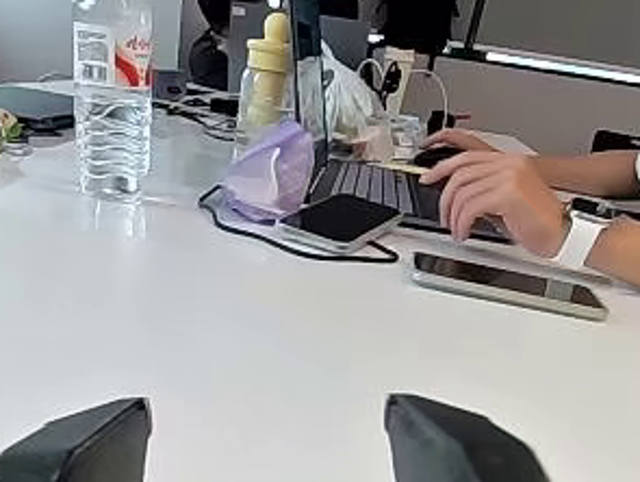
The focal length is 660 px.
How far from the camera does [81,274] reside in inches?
18.30

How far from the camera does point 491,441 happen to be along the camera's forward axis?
74 millimetres

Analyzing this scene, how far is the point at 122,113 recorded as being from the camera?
647 mm

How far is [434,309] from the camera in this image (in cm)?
52.4

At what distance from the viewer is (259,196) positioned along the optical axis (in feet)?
2.211

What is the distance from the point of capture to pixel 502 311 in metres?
0.553

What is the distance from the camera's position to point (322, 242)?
63.3cm

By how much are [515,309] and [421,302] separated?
8.3cm

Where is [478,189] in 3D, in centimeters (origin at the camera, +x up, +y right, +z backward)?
(4.7, 15.4, -67.9)

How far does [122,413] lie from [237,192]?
60.2cm

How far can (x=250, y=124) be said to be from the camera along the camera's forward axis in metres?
0.972

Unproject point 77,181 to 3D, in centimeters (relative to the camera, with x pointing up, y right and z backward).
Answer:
(6.3, -26.2, -72.1)

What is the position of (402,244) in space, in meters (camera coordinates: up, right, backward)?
(-0.005, 0.084, -0.691)

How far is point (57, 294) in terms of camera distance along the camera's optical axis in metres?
0.423

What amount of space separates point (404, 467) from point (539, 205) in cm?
61.0
